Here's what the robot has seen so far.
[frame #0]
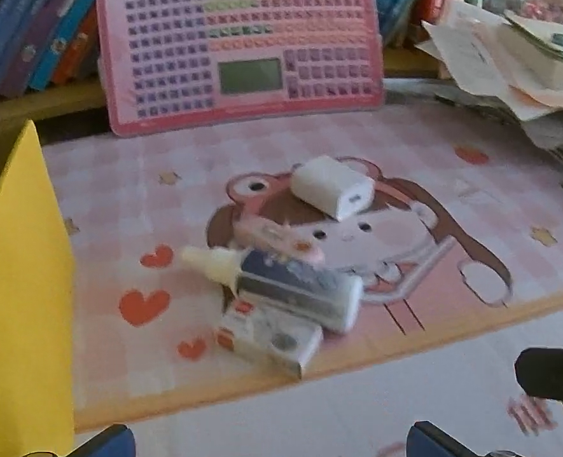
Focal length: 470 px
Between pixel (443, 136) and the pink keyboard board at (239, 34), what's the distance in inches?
9.9

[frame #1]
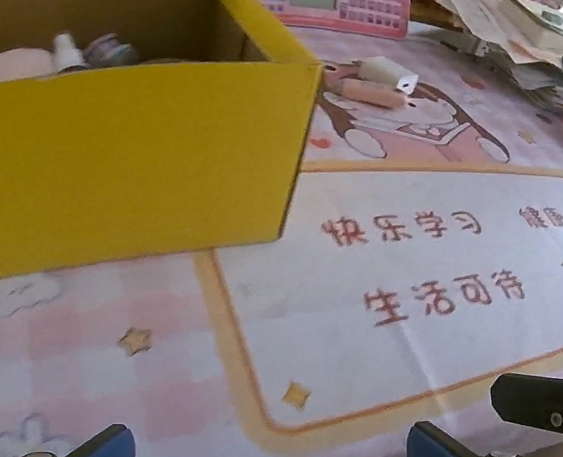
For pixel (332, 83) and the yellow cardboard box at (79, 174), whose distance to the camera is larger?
pixel (332, 83)

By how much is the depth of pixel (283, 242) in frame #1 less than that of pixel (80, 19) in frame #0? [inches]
8.4

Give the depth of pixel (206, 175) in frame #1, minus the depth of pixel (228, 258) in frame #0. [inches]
-2.0

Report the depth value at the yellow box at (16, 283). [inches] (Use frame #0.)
7.5

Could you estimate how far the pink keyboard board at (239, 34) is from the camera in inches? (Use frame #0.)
19.9

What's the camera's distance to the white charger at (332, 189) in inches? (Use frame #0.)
14.3

